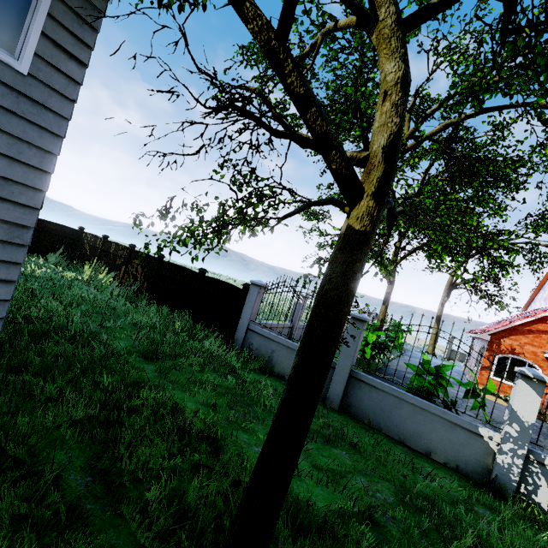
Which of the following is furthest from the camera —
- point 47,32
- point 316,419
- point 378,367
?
point 378,367

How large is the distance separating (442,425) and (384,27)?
669 cm

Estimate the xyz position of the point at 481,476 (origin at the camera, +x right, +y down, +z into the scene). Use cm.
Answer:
(395, 386, 522)

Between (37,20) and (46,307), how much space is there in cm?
600

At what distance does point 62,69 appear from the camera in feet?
11.3

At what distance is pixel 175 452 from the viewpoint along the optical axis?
347cm

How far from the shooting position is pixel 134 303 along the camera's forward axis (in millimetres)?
10438

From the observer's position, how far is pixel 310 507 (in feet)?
10.2

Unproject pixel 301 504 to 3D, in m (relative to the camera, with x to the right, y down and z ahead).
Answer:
(0.33, 2.77, 3.29)

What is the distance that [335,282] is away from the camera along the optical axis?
181 centimetres

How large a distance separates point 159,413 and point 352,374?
4484 millimetres

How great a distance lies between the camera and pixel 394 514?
143 inches

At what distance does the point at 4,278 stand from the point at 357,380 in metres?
6.79

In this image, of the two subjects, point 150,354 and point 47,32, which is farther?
point 150,354

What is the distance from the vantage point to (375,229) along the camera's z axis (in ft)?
6.35

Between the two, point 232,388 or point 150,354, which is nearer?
point 232,388

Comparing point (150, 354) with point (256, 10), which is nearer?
point (256, 10)

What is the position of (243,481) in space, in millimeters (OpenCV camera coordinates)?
(-376, 2568, 3389)

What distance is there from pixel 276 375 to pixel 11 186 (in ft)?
22.2

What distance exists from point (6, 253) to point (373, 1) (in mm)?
4713

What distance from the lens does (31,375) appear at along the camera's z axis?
4.00 meters

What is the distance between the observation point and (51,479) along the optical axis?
2664 millimetres

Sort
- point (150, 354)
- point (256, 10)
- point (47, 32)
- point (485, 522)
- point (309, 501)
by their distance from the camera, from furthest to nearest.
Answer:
1. point (150, 354)
2. point (485, 522)
3. point (47, 32)
4. point (309, 501)
5. point (256, 10)
